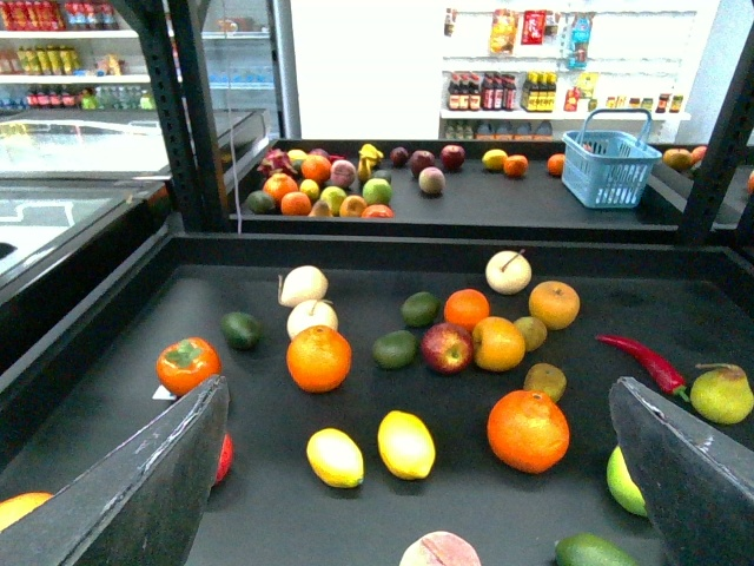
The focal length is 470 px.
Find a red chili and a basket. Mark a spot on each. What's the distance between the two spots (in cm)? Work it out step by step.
Red chili: at (666, 376), depth ≈ 71.7 cm
Basket: at (606, 176), depth ≈ 147.5 cm
Difference across the image ≈ 56.5 cm
Depth difference = 147.5 - 71.7 = 75.8 cm
Total distance = √(difference across the image² + depth difference²) = √(56.5² + 75.8²) = 94.5 cm
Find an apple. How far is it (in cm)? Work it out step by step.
Location: (445, 342)
Edge pixels: (421, 348), (473, 348)
Size in the image = 473 - 421 = 52 px
Real size ≈ 8.2 cm
Depth = focal length × real size / size in the image = 470 × 8.2 / 52 = 74.1 cm
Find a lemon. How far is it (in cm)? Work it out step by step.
Location: (336, 460)
Edge pixels: (335, 428), (335, 487)
Size in the image = 487 - 428 = 59 px
Real size ≈ 7.0 cm
Depth = focal length × real size / size in the image = 470 × 7.0 / 59 = 55.8 cm
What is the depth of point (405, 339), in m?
0.772
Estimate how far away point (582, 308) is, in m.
0.918
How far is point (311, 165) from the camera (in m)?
1.560
